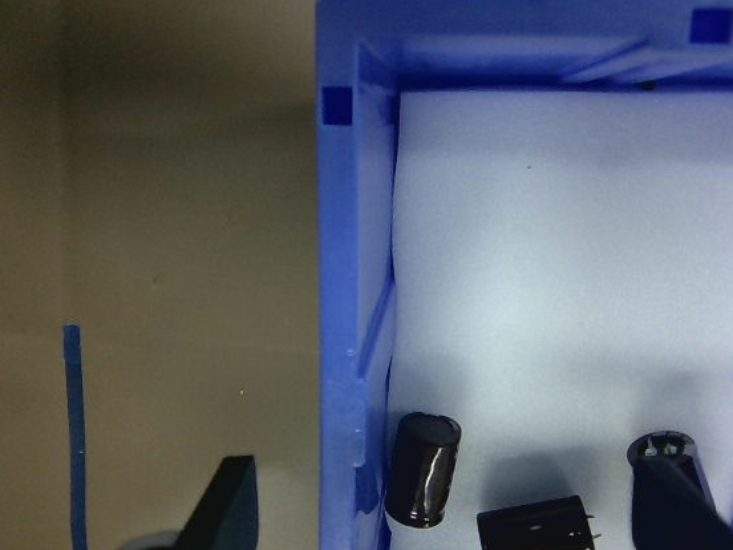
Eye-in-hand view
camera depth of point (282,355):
331 millimetres
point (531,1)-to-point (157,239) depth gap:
170 millimetres
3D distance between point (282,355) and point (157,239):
89 millimetres
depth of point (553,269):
279 millimetres
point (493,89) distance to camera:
262 millimetres
